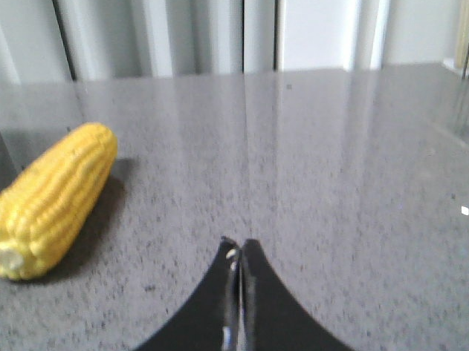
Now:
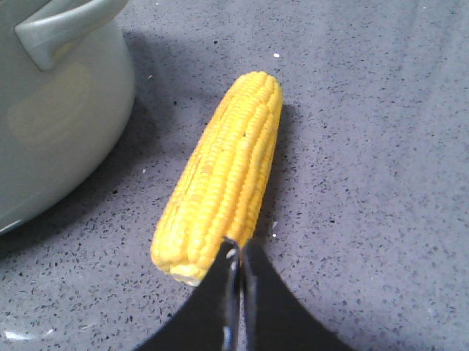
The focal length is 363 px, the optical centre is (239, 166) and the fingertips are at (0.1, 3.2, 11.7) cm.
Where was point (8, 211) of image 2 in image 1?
out of view
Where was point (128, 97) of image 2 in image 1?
out of view
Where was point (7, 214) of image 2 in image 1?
out of view
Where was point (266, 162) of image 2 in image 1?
[94, 176]
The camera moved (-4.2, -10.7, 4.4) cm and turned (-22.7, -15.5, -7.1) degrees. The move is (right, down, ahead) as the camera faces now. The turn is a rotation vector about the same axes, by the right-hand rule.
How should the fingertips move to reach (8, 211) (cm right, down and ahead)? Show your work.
Same point in image 1: out of view, so can't triangulate
Depth by eye ~ 20.5 cm
Right of the camera ~ -12.9 cm
Down from the camera ~ 2.5 cm
From the fingertips = (right, down, depth) - fingertips = (-12.9, 2.5, 20.5) - (0.1, 3.2, 11.7) = (-13.0, -0.7, 8.8) cm
Between the fingers? no
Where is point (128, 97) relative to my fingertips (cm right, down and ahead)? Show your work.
Same point in image 1: out of view, so can't triangulate
Depth by eye ~ 26.0 cm
Right of the camera = (x - centre x) * depth / focal length = (128 - 239) * 26.0 / 363 = -8.0 cm
Down from the camera = (y - centre y) * depth / focal length = (97 - 166) * 26.0 / 363 = -4.9 cm
From the fingertips = (right, down, depth) - fingertips = (-8.0, -4.9, 26.0) - (0.1, 3.2, 11.7) = (-8.1, -8.1, 14.3) cm
Between the fingers? no
